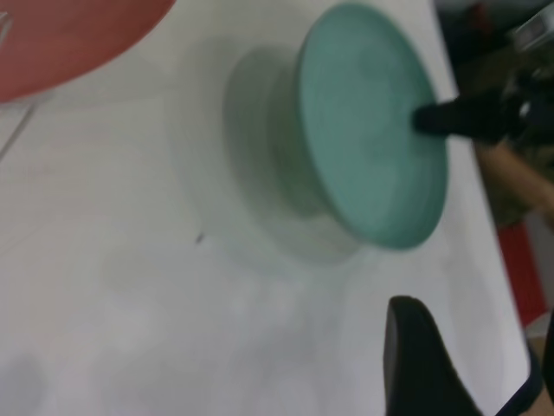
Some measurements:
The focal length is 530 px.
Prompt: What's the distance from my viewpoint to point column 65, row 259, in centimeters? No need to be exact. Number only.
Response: 30

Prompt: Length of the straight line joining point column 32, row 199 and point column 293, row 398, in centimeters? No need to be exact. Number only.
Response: 23

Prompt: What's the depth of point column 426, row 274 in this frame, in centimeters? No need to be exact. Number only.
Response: 58

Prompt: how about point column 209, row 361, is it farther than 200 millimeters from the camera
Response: Yes.

